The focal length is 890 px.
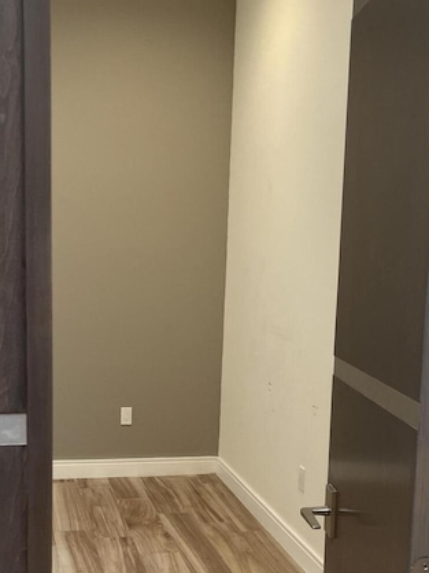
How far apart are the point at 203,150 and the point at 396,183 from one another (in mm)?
3840

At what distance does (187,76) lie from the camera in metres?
5.22

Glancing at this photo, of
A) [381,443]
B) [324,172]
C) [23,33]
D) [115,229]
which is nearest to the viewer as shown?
[23,33]

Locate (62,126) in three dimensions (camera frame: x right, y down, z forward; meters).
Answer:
(-0.83, -0.86, 5.04)

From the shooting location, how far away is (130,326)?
5166mm

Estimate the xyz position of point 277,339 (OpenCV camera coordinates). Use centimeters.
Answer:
(30, 25, 423)

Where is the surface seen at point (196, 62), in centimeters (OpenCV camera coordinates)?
(-10, -125, 523)

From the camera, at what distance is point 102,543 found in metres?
4.01

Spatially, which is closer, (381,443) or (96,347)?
(381,443)

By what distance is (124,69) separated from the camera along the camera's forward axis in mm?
5115

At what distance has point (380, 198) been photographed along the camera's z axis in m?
1.58

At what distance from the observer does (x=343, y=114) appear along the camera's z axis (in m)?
3.43

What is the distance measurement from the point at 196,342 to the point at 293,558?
1738 millimetres

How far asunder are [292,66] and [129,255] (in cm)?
154

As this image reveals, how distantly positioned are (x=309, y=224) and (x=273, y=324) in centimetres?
67

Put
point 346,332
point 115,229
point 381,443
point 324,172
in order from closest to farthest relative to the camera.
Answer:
point 381,443
point 346,332
point 324,172
point 115,229

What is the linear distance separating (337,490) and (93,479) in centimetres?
354

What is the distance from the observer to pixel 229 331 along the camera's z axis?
520 centimetres

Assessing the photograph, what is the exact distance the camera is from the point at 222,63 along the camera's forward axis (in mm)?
5268

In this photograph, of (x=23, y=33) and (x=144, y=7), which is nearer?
(x=23, y=33)

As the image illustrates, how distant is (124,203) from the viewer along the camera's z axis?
202 inches

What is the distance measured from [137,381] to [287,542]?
1563 millimetres

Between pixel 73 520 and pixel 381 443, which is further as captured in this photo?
pixel 73 520
